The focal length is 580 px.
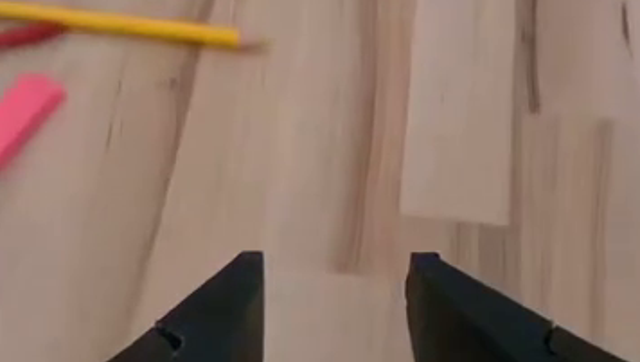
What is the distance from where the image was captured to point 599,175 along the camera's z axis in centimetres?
23.3

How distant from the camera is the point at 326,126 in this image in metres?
0.24

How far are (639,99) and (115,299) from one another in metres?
0.22

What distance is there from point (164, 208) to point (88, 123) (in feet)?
0.18

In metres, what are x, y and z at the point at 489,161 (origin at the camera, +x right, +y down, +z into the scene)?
(0.067, -0.008, 0.236)

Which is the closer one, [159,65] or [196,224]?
[196,224]

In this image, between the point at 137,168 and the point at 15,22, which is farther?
the point at 15,22

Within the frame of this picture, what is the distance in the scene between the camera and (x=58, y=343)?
0.21 meters

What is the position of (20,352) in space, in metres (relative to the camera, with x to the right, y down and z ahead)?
(-0.111, 0.063, 0.209)

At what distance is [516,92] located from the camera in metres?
0.25

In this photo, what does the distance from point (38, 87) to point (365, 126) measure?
145 millimetres

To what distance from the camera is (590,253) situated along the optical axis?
22.0cm

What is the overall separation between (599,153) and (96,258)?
0.20m

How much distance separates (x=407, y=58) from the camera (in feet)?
0.84

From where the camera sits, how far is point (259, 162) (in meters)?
0.24

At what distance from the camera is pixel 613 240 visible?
0.22 m

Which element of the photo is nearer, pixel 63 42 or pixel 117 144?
pixel 117 144

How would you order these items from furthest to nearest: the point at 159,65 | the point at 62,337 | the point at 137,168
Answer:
the point at 159,65 > the point at 137,168 > the point at 62,337

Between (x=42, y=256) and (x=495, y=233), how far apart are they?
176mm

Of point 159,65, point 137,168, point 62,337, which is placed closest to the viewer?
point 62,337

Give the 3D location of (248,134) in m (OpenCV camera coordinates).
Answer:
(-0.030, -0.020, 0.244)

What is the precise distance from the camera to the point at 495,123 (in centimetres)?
24.3
